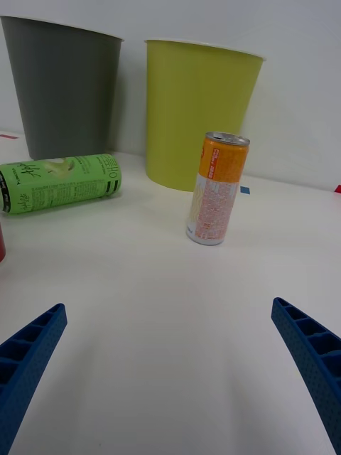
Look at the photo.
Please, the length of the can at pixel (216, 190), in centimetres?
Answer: 13.9 centimetres
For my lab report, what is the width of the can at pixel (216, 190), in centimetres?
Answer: 4.9 centimetres
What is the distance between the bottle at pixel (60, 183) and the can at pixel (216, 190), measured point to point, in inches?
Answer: 8.0 inches
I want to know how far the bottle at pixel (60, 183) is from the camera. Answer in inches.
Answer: 14.4 inches
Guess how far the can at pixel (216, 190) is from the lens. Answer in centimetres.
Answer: 32.2 centimetres
